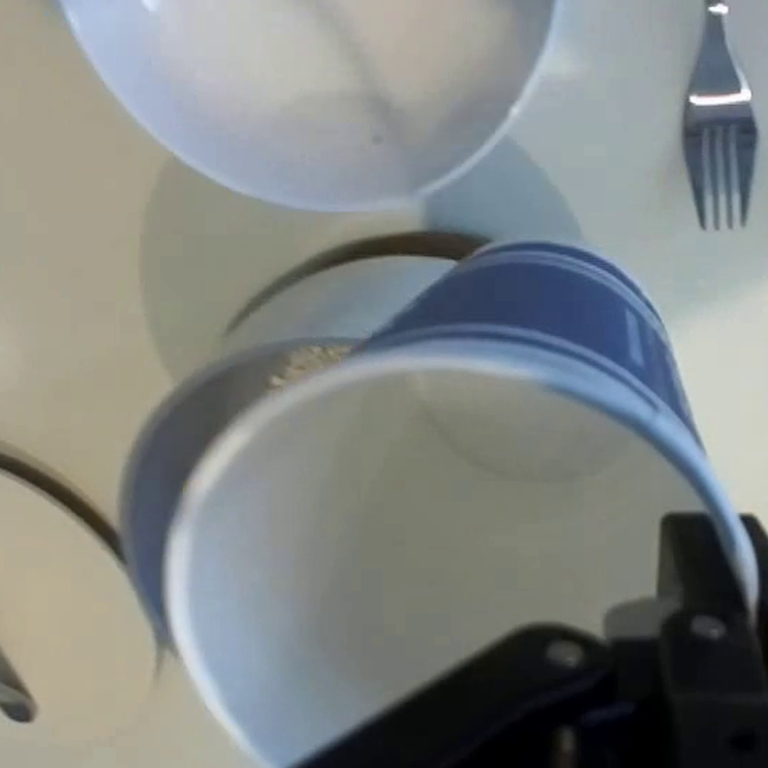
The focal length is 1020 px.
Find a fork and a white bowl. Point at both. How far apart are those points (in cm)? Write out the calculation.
Fork: pixel (718, 101), depth ~ 38.7 cm
White bowl: pixel (328, 80), depth ~ 39.5 cm
Offset in the image plane ~ 15.0 cm
Depth offset = 39.5 - 38.7 = 0.8 cm
Total distance = sqrt(offset in the image plane**2 + depth offset**2) = sqrt(15.0**2 + 0.8**2) = 15.0 cm
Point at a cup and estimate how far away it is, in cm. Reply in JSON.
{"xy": [346, 581], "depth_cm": 20.0}
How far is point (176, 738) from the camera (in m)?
0.621
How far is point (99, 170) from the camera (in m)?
0.442
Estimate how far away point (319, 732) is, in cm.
17.3
